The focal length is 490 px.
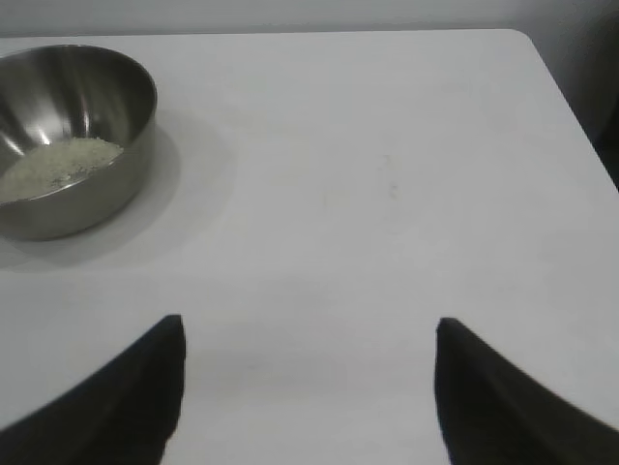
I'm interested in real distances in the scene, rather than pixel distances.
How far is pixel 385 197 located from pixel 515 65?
10.36 inches

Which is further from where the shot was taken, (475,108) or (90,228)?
(475,108)

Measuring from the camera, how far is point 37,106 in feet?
1.531

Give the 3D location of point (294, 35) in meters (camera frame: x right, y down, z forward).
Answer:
(-0.023, -0.231, 0.618)

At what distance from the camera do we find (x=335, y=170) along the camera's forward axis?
1.493ft

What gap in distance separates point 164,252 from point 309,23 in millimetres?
401

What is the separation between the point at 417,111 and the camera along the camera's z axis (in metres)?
0.512

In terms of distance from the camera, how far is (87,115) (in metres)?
0.476

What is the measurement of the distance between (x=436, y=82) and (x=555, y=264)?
0.252m

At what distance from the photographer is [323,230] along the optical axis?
40.8 cm

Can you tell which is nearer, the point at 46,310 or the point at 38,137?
the point at 46,310

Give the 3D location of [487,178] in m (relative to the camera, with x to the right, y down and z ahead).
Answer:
(0.156, -0.038, 0.445)

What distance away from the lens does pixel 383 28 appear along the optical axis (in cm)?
65.9

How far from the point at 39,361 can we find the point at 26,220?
10.0 cm

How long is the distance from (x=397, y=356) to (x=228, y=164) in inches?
9.31

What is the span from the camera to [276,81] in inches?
21.69

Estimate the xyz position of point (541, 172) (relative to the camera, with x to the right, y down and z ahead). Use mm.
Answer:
(205, -44, 449)

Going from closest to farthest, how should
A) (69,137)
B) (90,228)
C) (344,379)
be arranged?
(344,379), (90,228), (69,137)

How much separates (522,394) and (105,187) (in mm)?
353

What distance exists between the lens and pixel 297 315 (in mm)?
356

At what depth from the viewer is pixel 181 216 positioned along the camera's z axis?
0.420 metres

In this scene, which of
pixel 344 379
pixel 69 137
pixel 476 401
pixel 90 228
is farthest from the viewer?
pixel 69 137

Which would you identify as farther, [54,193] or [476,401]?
[54,193]
